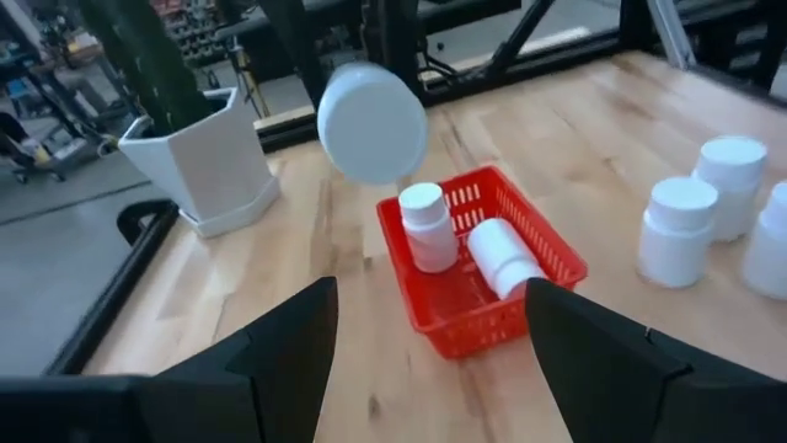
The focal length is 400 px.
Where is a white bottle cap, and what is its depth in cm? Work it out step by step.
Position in the image: (370, 112)
Edges: (372, 64), (372, 182)
Span in the image = 182 - 64 = 118 px
Physical span ~ 3.9 cm
Depth = focal length * physical span / span in the image = 400 * 3.9 / 118 = 13.2 cm
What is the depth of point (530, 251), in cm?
30.2
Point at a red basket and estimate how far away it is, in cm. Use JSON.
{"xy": [469, 320], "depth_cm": 24.9}
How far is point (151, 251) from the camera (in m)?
0.502
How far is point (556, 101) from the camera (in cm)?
54.3
